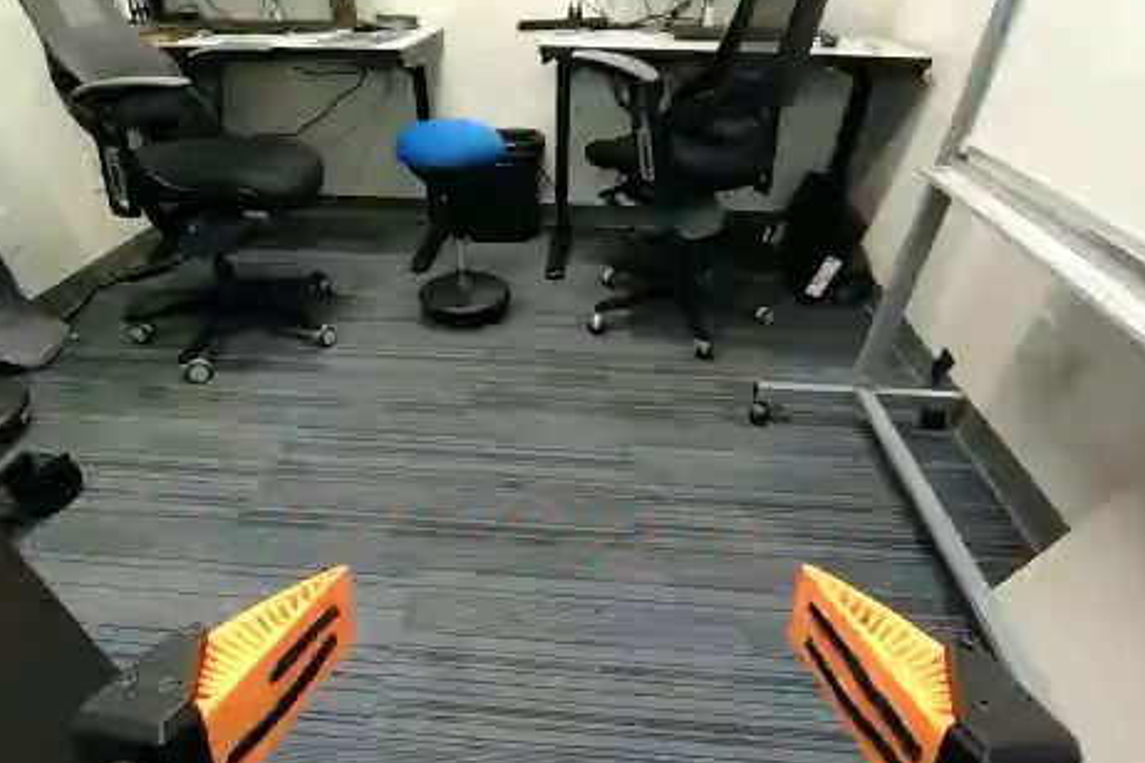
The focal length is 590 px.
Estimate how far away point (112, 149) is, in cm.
140.0
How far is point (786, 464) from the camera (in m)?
1.51
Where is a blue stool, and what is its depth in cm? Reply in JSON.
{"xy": [449, 152], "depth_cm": 166.6}
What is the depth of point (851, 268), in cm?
216.4
